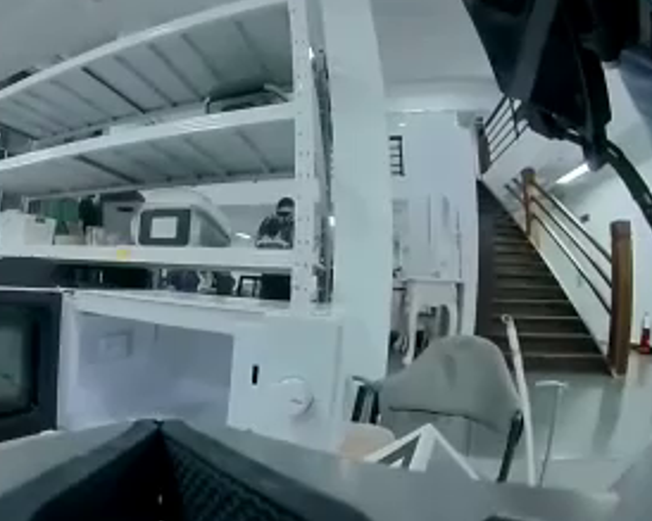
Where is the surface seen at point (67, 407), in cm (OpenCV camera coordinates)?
(-38.2, 24.8, 44.3)

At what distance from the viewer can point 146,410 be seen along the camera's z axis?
545 mm

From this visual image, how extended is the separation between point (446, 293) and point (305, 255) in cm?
260.9

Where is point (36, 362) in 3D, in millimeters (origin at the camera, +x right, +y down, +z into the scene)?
(-410, 165, 403)

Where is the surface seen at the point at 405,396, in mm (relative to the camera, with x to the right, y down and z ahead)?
(300, 469, 1332)

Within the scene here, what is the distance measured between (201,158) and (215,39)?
47.8 centimetres

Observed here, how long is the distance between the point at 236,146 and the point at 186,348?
0.837m

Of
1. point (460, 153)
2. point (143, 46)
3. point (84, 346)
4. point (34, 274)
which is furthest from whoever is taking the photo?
point (460, 153)

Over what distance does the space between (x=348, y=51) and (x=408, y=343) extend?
8.358 feet

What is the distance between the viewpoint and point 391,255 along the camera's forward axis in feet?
4.683

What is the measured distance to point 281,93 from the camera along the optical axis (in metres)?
1.257

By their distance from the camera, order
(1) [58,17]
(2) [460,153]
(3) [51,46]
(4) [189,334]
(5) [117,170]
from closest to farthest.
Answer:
(4) [189,334], (5) [117,170], (1) [58,17], (3) [51,46], (2) [460,153]

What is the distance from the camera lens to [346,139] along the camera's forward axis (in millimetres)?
1440

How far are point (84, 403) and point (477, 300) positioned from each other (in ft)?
10.617

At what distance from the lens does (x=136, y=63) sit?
1.252 metres

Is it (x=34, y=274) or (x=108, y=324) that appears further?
(x=34, y=274)

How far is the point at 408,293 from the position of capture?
337.1cm

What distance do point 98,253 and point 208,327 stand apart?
86.6cm

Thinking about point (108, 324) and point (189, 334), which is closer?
point (108, 324)

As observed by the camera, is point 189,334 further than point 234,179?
No

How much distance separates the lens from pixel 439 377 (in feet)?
4.429

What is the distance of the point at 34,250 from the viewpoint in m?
1.105

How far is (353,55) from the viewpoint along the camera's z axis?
57.73 inches
